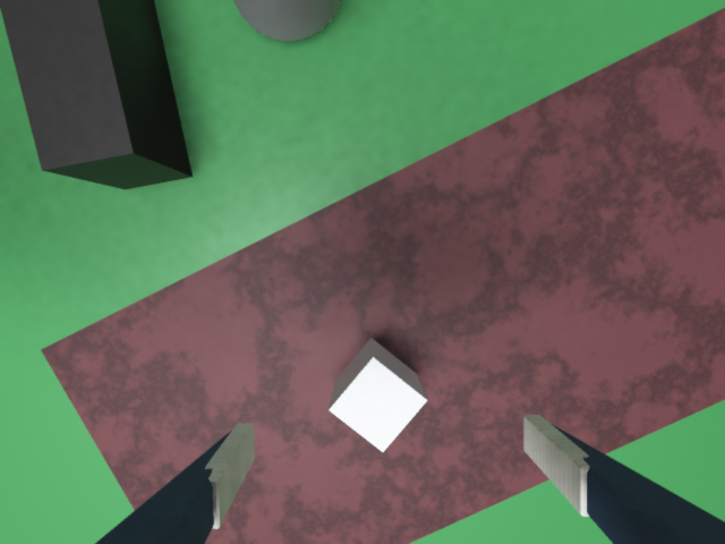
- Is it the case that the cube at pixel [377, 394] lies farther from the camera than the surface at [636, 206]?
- no
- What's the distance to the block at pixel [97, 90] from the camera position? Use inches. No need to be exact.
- 7 in
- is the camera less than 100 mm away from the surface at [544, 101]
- no
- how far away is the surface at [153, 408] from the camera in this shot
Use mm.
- 247 mm
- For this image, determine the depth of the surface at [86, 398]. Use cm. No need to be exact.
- 25 cm
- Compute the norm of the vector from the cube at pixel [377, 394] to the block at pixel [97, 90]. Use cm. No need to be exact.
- 22 cm
